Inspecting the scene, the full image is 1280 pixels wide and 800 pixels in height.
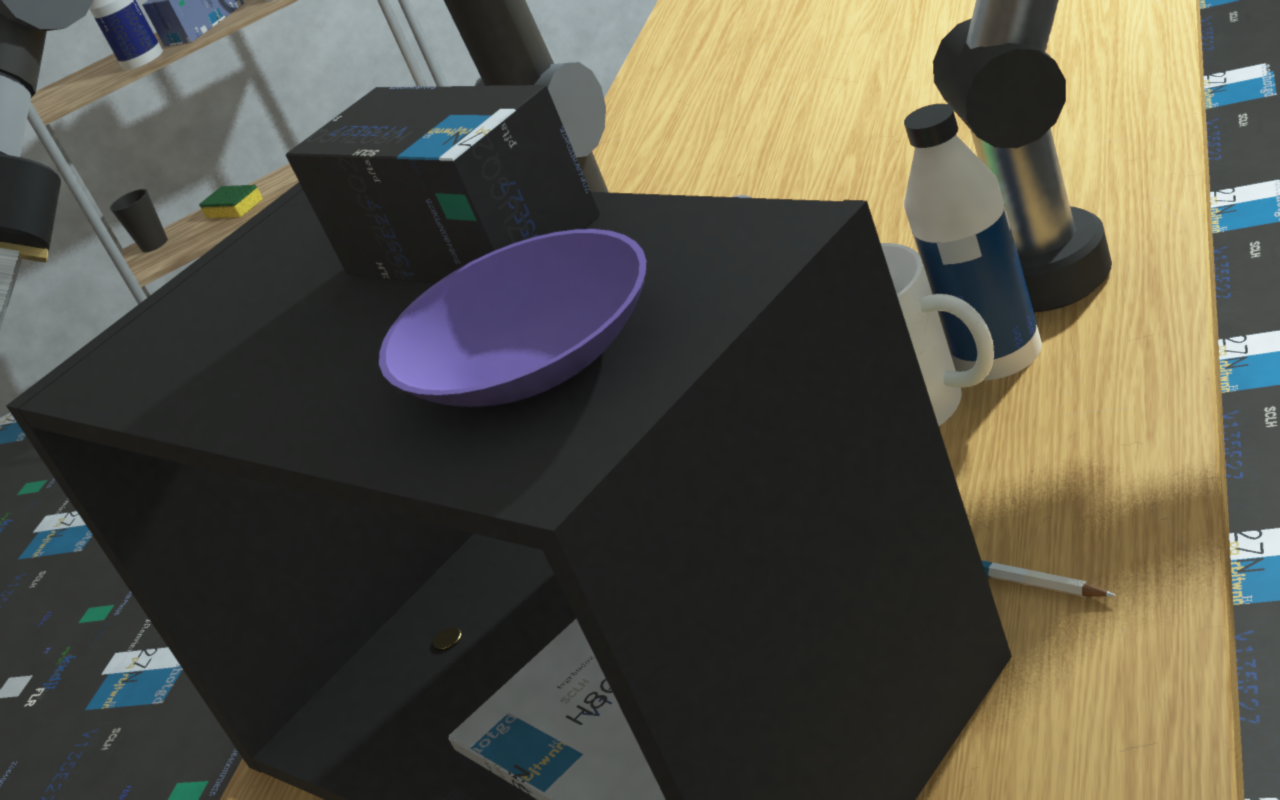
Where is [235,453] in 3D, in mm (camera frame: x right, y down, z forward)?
(-178, 23, 738)

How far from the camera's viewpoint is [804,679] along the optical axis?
0.728 m

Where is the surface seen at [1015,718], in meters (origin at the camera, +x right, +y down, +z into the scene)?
(0.185, 0.157, 0.828)

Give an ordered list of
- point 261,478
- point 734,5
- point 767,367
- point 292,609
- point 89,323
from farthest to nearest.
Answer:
point 89,323, point 734,5, point 292,609, point 261,478, point 767,367

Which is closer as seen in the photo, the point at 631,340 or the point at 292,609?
the point at 631,340

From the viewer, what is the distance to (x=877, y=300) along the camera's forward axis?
0.738m

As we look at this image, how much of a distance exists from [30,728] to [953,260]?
1.736m

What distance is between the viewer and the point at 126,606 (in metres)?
2.489

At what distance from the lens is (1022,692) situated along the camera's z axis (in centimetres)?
84.0

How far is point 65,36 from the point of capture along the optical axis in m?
3.013

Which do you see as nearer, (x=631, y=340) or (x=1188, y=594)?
(x=631, y=340)

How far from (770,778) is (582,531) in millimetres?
172

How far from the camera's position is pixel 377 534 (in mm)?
1048

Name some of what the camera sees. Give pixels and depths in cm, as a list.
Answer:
- box [441,177]: 74.9 cm
- bowl [516,319]: 73.9 cm

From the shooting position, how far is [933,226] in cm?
101.2

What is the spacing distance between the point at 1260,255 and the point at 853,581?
1.651 metres

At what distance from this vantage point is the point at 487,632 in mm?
1015

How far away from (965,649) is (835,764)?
0.365ft
